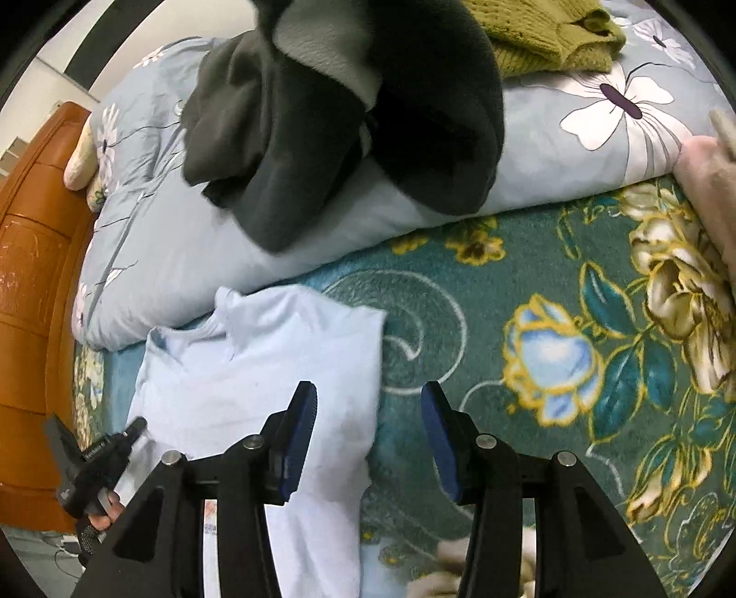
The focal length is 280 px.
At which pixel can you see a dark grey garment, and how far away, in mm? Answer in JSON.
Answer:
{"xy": [345, 123], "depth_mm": 129}

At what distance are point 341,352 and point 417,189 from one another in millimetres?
121

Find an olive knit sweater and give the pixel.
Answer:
[547,36]

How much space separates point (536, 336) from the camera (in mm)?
162

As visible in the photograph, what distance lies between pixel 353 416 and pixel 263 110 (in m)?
0.24

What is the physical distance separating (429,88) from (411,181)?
0.07 m

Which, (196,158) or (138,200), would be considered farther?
(138,200)

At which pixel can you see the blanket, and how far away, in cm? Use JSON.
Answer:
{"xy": [506, 285], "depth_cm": 17.7}

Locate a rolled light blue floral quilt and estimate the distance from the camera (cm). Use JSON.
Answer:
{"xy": [152, 248], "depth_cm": 31.0}

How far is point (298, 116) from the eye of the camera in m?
0.12

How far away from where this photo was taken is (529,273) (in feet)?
0.57

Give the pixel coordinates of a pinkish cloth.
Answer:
[704, 183]

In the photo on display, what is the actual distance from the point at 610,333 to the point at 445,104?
0.570 ft

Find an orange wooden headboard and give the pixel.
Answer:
[32,285]

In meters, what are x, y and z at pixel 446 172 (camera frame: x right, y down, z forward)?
(0.046, -0.084, 0.147)

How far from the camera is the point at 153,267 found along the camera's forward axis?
291 mm

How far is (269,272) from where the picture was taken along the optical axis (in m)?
0.22

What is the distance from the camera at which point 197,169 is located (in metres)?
0.19

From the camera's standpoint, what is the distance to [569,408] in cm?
14.2

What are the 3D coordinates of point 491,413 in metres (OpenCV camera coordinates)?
(0.079, 0.062, 0.162)

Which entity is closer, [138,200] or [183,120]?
[183,120]

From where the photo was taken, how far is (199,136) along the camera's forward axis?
19.1 cm

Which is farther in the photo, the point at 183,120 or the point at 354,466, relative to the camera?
the point at 183,120
